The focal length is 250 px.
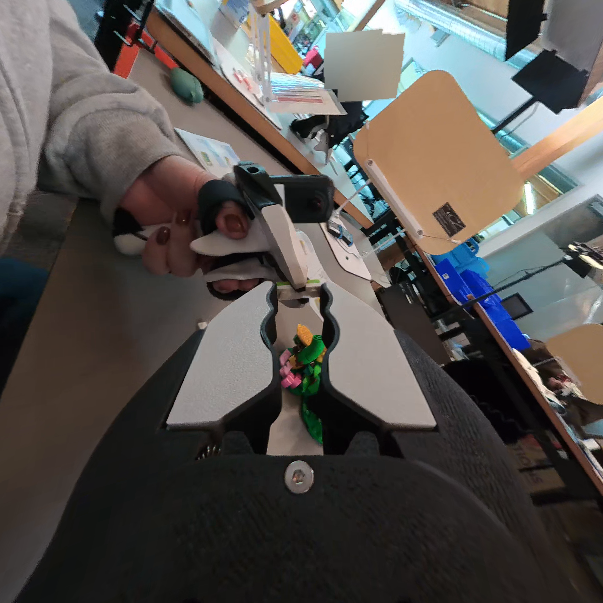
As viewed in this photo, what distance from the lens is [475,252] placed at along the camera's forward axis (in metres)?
1.952

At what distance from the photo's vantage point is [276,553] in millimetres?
41

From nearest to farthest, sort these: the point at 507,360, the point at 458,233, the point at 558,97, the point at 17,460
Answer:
the point at 17,460 < the point at 458,233 < the point at 558,97 < the point at 507,360

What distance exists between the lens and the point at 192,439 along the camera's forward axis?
2.37 inches

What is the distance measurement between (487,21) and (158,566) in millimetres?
6603

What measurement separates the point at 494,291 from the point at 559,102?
3.405 ft

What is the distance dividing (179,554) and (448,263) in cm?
214.5

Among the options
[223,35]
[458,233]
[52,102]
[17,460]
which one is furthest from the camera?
[223,35]

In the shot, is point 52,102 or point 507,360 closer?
point 52,102

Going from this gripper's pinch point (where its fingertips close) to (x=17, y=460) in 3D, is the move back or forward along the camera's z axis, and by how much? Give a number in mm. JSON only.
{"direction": "back", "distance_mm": 23}

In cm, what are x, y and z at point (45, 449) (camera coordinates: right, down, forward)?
(-13.2, 7.6, 13.0)

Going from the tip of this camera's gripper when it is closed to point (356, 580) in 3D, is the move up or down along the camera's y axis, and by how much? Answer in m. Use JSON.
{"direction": "down", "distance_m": 0.050}

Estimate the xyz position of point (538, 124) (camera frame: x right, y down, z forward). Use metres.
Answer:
(3.060, -2.288, 3.271)

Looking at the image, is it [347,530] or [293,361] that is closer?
[347,530]

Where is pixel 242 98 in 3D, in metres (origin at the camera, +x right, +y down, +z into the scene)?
(-0.123, -0.424, 0.528)

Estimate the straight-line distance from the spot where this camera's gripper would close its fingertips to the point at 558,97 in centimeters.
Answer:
94.8

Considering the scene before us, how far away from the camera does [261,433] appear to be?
0.221m

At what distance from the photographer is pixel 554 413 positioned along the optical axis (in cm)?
123.9

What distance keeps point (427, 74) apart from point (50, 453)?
78.8cm

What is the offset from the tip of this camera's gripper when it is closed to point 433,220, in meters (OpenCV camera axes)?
(0.301, -0.176, 0.429)

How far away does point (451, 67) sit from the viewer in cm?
418.2

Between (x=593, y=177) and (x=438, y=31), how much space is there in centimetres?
378.3

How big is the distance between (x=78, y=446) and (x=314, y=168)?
720 millimetres

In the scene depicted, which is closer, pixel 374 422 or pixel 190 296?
pixel 374 422

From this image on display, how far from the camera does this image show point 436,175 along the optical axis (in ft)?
1.826

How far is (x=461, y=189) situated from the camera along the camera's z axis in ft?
1.813

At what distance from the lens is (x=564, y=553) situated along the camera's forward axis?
8.744ft
